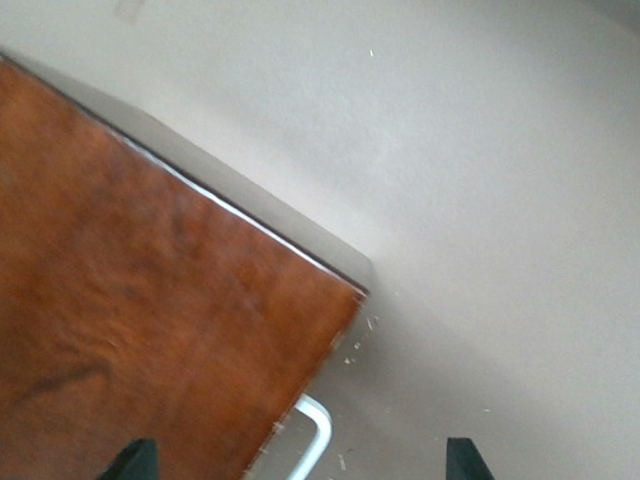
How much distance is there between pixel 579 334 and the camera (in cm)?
44.9

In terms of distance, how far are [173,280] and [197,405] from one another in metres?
0.07

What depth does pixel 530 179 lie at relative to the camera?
0.45 m

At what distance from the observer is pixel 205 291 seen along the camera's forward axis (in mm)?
267

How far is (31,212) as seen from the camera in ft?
0.90

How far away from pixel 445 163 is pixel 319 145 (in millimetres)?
117

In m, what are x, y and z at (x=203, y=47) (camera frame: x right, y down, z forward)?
(-0.107, -0.178, 0.469)

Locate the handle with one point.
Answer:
(301,474)

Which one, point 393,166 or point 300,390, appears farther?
point 393,166

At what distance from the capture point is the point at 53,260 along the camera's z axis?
0.27 meters

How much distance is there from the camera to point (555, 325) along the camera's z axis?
0.45m

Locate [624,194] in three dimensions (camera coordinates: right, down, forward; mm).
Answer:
(277, -41, 440)

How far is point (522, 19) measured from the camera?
0.44 meters

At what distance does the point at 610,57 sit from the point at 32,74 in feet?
1.48

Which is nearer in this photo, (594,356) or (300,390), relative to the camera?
(300,390)

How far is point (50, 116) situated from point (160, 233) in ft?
0.28

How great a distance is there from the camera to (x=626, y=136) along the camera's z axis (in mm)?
438
